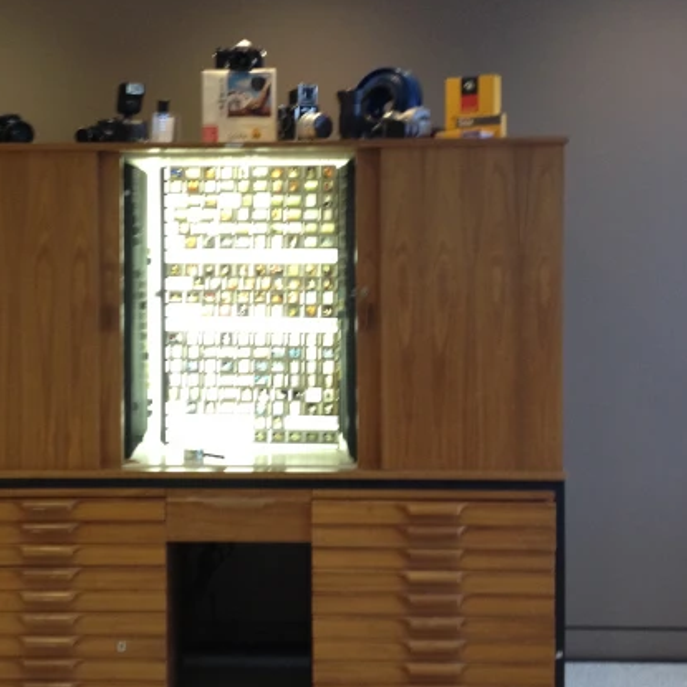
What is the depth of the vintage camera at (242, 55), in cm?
321.7
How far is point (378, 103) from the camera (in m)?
3.25
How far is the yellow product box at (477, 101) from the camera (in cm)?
322.1
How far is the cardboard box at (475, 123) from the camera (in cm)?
317.2
